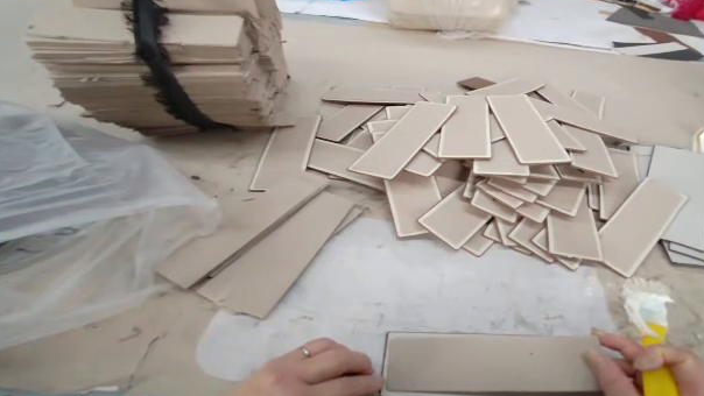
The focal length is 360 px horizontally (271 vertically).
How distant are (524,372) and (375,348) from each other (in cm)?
12.9

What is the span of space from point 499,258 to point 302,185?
260 mm

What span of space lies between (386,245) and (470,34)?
28.08 inches

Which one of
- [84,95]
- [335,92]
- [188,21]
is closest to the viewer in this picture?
[188,21]

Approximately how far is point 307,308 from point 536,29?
37.34 inches

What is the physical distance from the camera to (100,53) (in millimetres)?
396

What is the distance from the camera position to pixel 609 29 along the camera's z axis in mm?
785

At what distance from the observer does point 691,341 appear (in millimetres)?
307

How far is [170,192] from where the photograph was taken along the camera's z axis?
0.364 metres

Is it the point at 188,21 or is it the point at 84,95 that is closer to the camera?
the point at 188,21

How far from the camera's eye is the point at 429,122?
45.8cm

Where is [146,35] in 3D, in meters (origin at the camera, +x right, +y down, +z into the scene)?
(-0.190, -0.208, 0.385)

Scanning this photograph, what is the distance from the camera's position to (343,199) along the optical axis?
451 millimetres

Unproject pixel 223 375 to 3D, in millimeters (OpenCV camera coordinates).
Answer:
(-99, 191, 343)

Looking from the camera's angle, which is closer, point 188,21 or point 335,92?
point 188,21

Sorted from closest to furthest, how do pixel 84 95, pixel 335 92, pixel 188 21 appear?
pixel 188 21, pixel 84 95, pixel 335 92

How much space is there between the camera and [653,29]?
78.3cm

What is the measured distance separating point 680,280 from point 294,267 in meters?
0.426

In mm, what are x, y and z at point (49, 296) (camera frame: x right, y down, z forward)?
(-258, 113, 401)

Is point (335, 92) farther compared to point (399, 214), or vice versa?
point (335, 92)

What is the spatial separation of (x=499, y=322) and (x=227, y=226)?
0.312 meters

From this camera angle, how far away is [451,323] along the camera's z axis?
1.134 feet

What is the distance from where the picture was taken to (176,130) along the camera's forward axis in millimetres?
563
